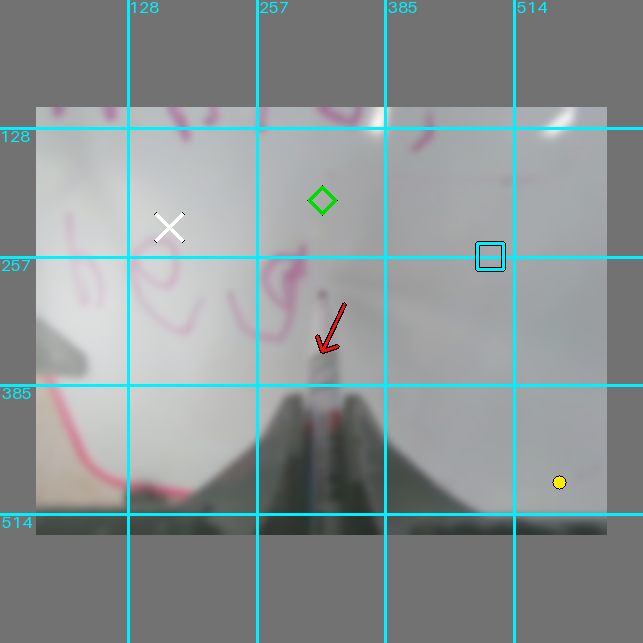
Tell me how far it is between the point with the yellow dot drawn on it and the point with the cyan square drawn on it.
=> 12.2 cm
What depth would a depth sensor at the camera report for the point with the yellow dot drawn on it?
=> 23.6 cm
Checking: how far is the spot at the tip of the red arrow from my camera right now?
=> 16.2 cm
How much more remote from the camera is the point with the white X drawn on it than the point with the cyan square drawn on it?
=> 2.9 cm
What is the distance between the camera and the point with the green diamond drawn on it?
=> 19.0 cm
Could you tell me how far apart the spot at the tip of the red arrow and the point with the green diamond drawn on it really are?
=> 5.9 cm
